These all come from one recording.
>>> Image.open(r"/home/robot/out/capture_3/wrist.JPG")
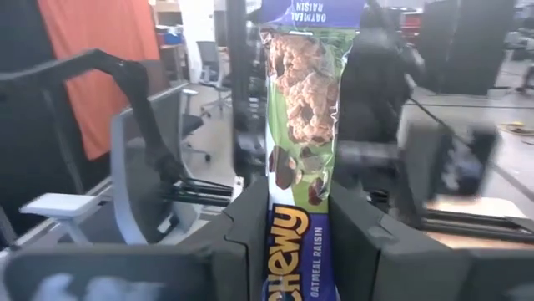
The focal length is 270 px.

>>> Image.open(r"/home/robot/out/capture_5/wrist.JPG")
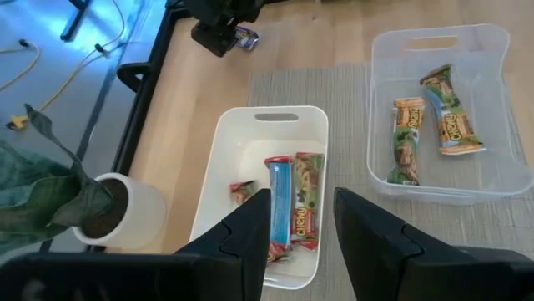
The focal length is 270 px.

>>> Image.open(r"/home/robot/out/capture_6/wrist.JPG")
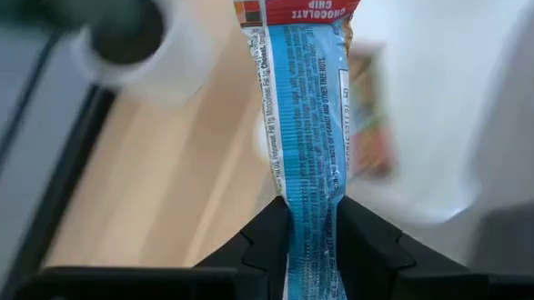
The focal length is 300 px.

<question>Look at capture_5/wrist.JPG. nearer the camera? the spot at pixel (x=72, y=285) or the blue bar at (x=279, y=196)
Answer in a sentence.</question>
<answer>Comparing the spot at pixel (x=72, y=285) and the blue bar at (x=279, y=196), the smaller distance from the camera belongs to the spot at pixel (x=72, y=285).</answer>
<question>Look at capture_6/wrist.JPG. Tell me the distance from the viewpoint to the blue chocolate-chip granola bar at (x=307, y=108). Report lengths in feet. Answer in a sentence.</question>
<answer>Along the camera's viewing axis, the blue chocolate-chip granola bar at (x=307, y=108) is 0.3 feet out.</answer>
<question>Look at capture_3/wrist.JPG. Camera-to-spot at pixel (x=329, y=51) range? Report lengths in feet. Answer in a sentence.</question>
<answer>The spot at pixel (x=329, y=51) lies at roughly 0.3 feet from the camera.</answer>
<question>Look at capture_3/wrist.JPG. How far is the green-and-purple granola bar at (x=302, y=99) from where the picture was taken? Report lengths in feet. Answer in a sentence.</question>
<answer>From the lens, the green-and-purple granola bar at (x=302, y=99) is about 0.3 feet away.</answer>
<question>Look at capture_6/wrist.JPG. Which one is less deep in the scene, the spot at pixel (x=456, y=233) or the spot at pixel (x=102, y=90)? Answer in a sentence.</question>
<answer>The spot at pixel (x=456, y=233) and the spot at pixel (x=102, y=90) differ in depth, and the closer of them is the spot at pixel (x=456, y=233).</answer>
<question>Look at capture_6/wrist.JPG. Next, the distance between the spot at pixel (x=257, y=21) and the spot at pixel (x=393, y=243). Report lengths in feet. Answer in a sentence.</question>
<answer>The segment joining the spot at pixel (x=257, y=21) and the spot at pixel (x=393, y=243) has a length of 0.3 feet.</answer>
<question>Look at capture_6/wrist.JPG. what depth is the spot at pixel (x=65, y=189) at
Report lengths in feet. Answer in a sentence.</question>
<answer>Measured from the camera, the spot at pixel (x=65, y=189) is 1.0 feet away.</answer>
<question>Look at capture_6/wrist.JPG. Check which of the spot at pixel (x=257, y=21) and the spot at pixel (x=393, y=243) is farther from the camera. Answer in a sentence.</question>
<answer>Depth comparison of the spot at pixel (x=257, y=21) and the spot at pixel (x=393, y=243): the farther is the spot at pixel (x=257, y=21).</answer>
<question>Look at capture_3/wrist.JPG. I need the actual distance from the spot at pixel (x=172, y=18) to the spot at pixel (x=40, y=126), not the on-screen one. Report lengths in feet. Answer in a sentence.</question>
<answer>Between the spot at pixel (x=172, y=18) and the spot at pixel (x=40, y=126), the distance is 11.1 feet.</answer>
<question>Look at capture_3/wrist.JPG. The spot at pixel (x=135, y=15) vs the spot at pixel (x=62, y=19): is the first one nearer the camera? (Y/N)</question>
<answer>N</answer>
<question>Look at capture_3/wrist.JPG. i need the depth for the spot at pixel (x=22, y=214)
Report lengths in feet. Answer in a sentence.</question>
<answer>The distance between the lens and the spot at pixel (x=22, y=214) is 6.1 feet.</answer>
